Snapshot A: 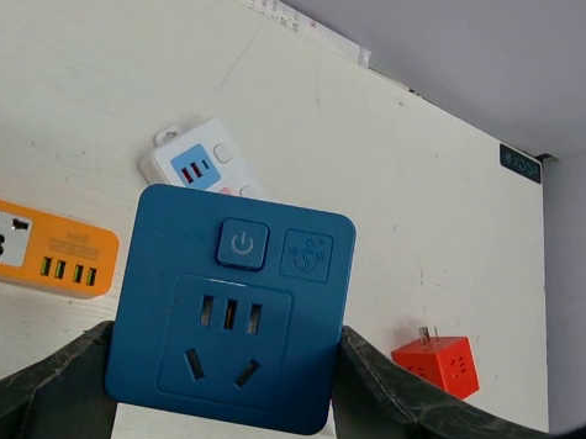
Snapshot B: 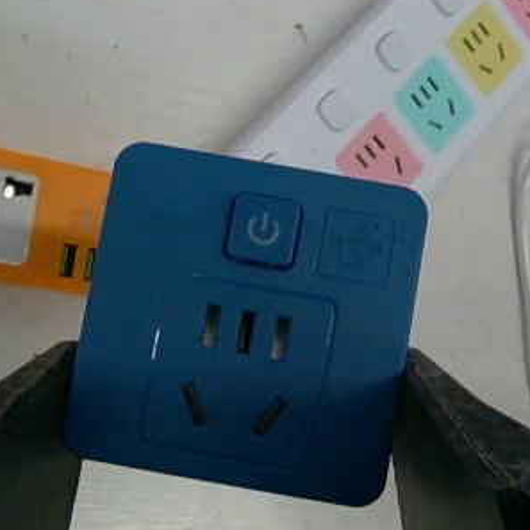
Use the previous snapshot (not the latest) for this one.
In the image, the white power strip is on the left.
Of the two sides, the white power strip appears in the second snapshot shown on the right.
